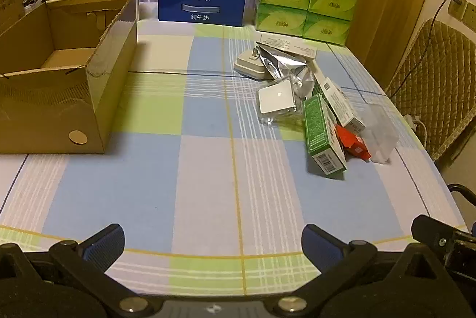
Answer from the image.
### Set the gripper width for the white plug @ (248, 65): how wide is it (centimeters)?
roughly 4.7 cm

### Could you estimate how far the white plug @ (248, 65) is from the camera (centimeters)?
roughly 47.0 cm

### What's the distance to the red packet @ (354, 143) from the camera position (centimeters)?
roughly 36.1 cm

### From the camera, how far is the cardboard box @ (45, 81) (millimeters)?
roughly 244 mm

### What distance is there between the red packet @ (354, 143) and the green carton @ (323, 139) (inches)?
roughly 3.2 in

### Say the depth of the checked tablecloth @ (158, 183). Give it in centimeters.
roughly 32.2 cm

